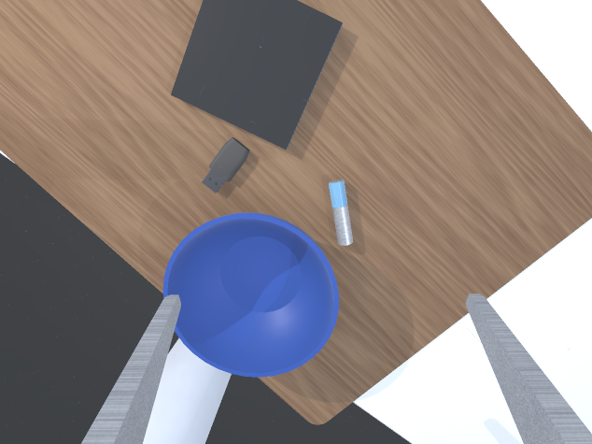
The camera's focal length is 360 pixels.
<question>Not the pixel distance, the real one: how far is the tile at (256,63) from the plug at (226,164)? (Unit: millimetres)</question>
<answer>~66 mm</answer>
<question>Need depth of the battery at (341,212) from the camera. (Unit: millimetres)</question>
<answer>~244 mm</answer>
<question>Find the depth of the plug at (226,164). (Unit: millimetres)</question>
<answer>~245 mm</answer>
